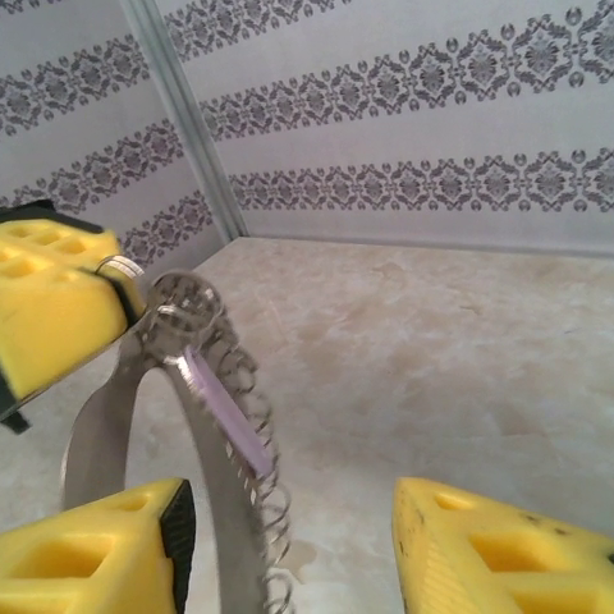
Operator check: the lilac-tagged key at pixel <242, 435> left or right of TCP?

Left

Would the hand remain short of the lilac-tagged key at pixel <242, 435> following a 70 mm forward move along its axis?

No

